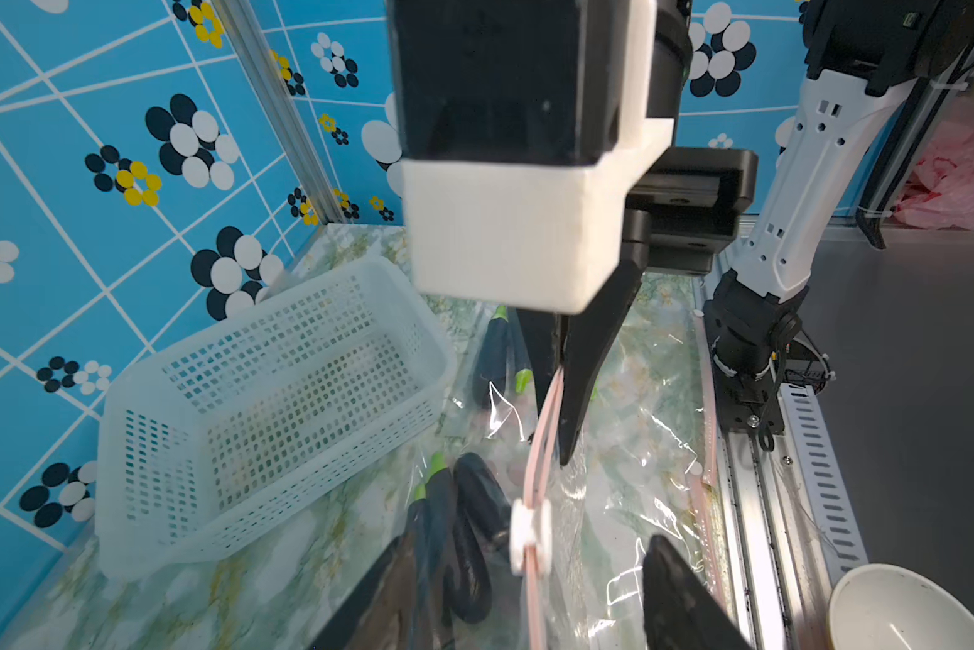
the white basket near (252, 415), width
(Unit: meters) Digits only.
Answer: 0.252
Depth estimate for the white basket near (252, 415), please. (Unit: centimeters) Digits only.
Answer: 57.6
